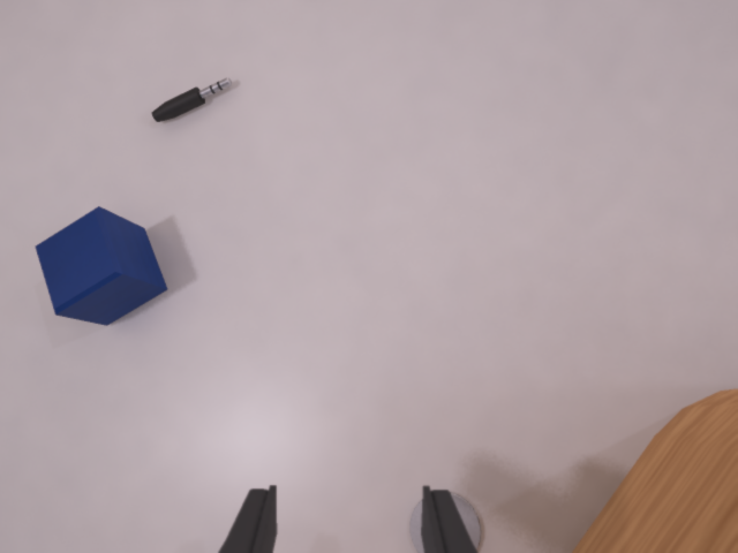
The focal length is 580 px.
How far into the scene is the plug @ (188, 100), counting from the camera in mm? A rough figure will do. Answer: Approximately 234 millimeters.
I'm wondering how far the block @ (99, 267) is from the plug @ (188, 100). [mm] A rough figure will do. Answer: It comes to 79 millimeters.
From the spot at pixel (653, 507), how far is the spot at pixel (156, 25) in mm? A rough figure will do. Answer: Around 260 millimeters.
